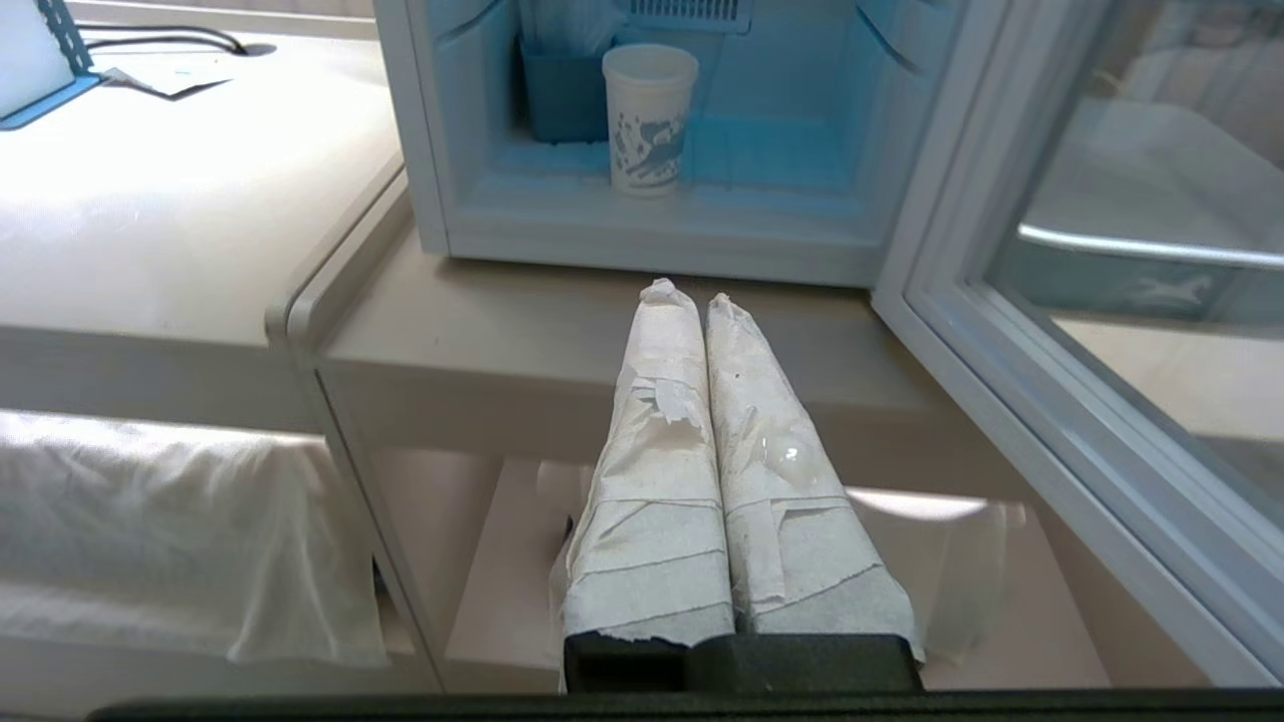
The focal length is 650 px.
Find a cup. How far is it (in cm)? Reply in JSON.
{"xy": [650, 118], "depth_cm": 46.6}
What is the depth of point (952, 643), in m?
0.818
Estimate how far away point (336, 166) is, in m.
0.656
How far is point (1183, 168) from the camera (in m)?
0.328
